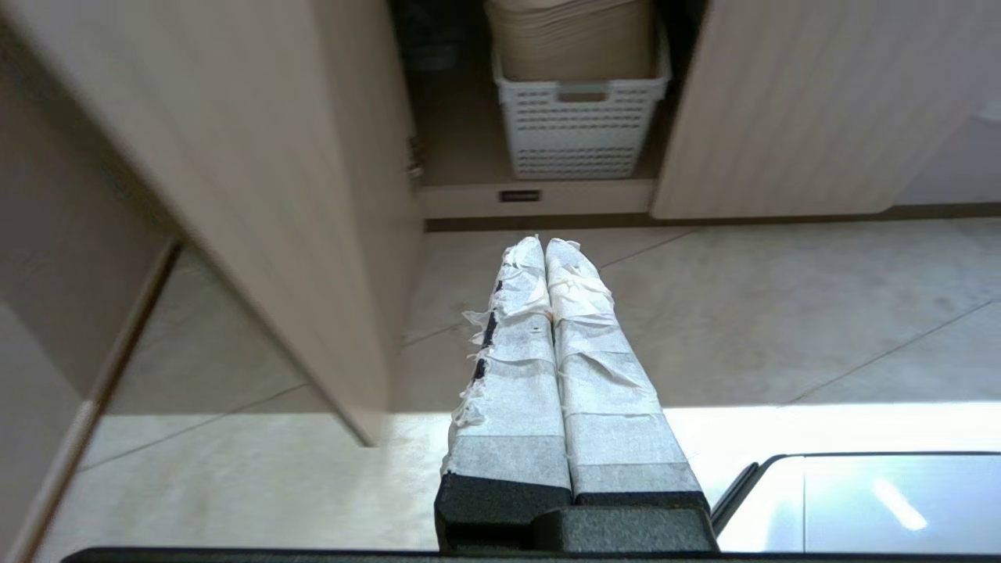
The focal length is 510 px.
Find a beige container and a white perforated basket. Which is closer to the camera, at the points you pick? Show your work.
Beige container: at (565, 40), depth ≈ 71.7 cm
White perforated basket: at (575, 139), depth ≈ 83.3 cm
Comparison: 71.7 < 83.3
Closer: beige container
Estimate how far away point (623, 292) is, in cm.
86.3
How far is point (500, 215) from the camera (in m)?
0.903
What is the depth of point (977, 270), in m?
0.845
